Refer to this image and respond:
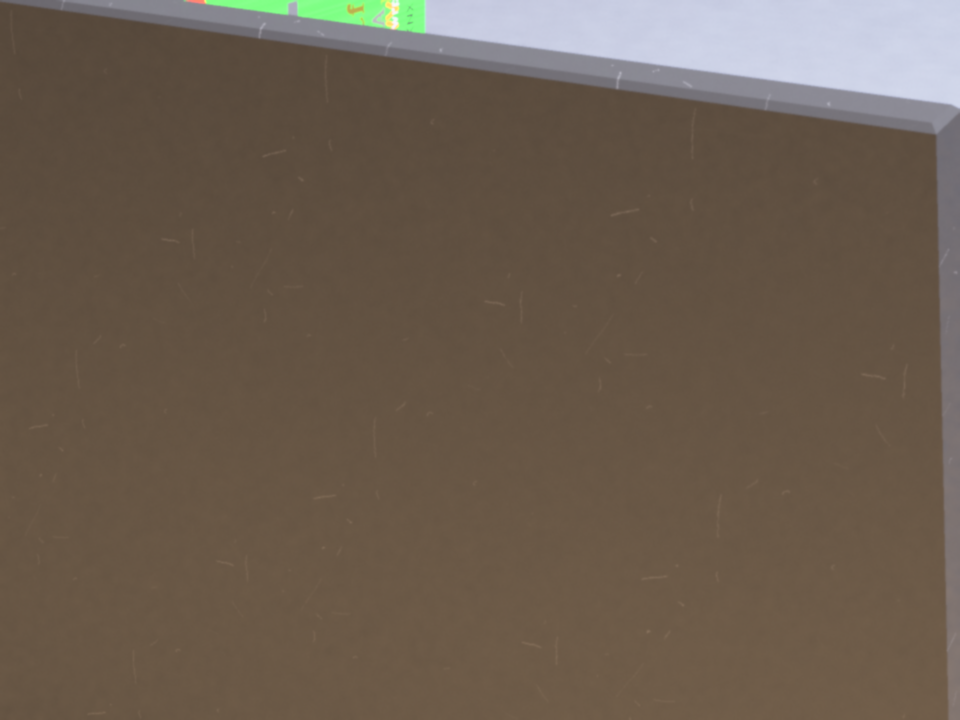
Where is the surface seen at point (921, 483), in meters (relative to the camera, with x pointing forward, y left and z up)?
(0.355, -0.058, -0.016)

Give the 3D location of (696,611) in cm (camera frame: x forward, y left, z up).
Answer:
(38.7, -3.1, -3.6)

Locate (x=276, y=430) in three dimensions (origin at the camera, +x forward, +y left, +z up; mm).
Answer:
(416, 31, -11)

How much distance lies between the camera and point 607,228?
1.193 ft

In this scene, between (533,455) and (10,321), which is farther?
(10,321)

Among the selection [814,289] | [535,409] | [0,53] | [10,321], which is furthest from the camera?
[10,321]

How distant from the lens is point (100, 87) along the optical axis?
403mm

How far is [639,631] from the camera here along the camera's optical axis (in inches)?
15.53

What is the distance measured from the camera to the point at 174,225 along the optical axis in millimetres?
408

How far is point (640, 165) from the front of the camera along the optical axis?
35.6 cm

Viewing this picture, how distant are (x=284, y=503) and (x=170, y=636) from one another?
44 millimetres

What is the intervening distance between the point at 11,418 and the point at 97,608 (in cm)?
3.7

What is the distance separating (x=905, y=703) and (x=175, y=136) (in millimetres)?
134

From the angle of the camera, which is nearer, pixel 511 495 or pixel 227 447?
pixel 511 495

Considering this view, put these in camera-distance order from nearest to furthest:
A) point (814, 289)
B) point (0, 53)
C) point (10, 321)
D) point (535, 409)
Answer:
point (814, 289) → point (535, 409) → point (0, 53) → point (10, 321)

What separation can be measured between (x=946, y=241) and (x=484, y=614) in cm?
10.6

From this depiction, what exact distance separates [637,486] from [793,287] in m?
0.045

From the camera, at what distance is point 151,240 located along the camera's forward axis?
41.2cm

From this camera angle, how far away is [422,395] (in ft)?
1.300

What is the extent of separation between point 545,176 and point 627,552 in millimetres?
59

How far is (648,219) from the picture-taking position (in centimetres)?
35.9

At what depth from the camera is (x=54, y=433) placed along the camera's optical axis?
1.461 feet
